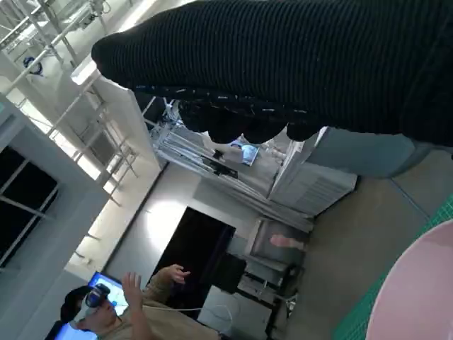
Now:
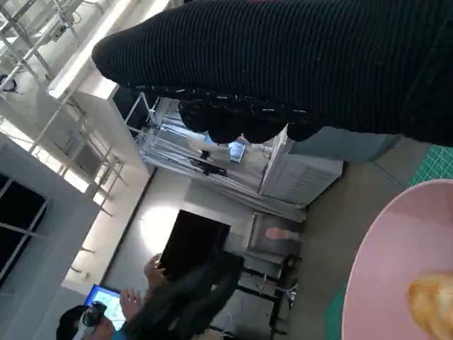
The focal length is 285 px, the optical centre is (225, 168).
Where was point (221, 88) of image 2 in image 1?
on the gripper
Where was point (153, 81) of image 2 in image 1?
on the gripper
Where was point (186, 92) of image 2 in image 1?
on the gripper
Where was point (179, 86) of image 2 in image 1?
on the gripper
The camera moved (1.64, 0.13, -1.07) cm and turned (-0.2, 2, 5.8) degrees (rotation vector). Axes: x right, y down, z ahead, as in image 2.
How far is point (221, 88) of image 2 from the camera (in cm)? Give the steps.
In image 1: it moves with the camera, so can't triangulate
Estimated depth ≈ 7.4 cm
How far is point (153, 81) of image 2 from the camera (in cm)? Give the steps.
In image 1: it moves with the camera, so can't triangulate
Estimated depth ≈ 8.0 cm
